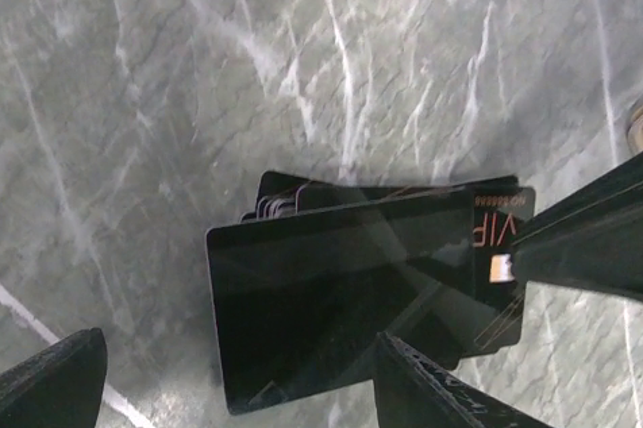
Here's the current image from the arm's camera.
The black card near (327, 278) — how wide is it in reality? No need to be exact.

53 mm.

